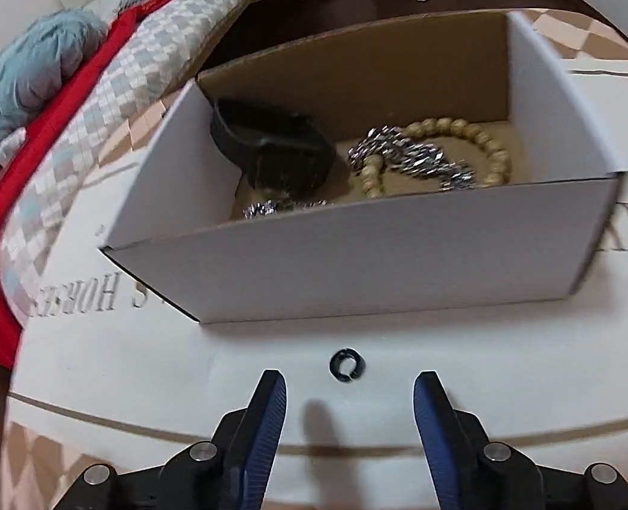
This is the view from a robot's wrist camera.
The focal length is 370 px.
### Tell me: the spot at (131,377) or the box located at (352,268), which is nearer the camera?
the box located at (352,268)

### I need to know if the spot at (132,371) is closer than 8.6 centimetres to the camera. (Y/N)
N

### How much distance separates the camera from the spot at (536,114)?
approximately 13.7 centimetres

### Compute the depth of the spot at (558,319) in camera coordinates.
approximately 12.2 centimetres

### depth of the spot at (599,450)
approximately 8.9 centimetres

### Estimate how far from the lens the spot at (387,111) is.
approximately 19.9 centimetres

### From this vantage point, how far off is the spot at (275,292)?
approximately 14.3 centimetres

